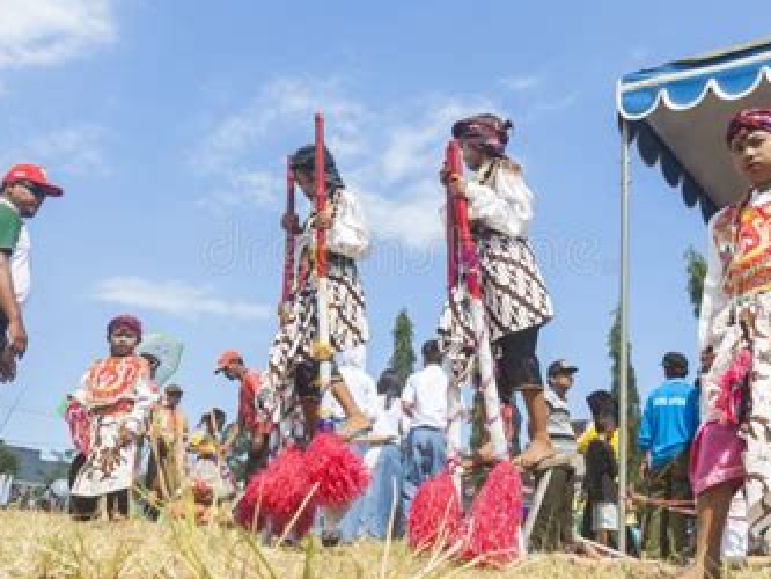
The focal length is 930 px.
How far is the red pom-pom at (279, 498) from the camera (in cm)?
344.4
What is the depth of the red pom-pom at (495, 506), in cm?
310.5
